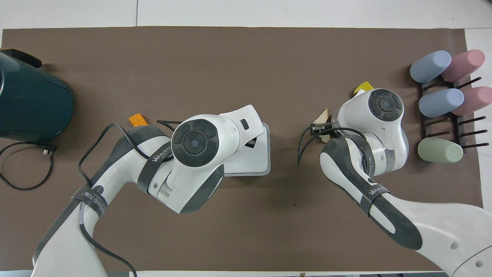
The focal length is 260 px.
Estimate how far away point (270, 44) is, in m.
0.89
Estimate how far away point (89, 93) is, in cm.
87.8
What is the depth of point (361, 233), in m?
0.82
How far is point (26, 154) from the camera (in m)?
0.85
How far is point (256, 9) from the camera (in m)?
0.92
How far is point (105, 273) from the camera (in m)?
0.36
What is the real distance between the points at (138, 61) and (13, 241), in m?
0.68
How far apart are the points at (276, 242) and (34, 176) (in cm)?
79.9
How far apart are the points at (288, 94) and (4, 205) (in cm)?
97.8
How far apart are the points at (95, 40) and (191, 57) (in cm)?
33.6
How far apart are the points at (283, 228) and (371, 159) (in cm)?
40.7
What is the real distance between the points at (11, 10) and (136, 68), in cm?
50.0
